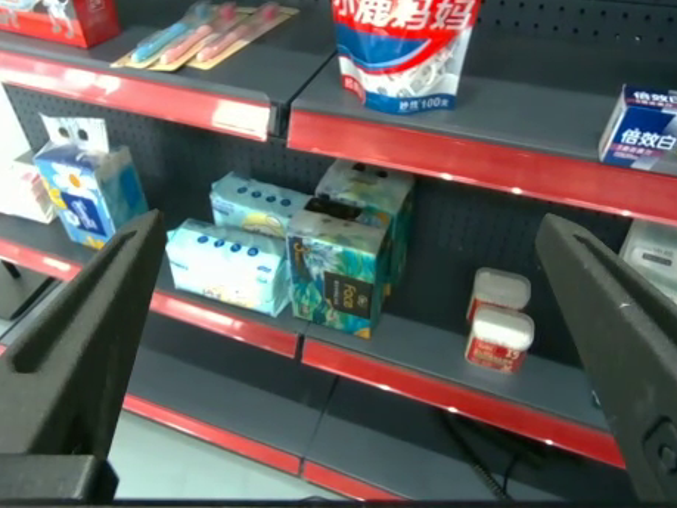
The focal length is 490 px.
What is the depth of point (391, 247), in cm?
71.3
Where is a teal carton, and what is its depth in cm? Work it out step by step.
Location: (227, 262)
Endpoints: (219, 300), (238, 229)
Size in the image = √((238 − 219)² + (300 − 229)²) = 73 px
True size ≈ 11.9 cm
Depth = focal length × true size / size in the image = 490 × 11.9 / 73 = 79.9 cm
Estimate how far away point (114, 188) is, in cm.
80.7
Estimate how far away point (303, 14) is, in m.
0.70
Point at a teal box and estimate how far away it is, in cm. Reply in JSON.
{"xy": [337, 247], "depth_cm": 65.0}
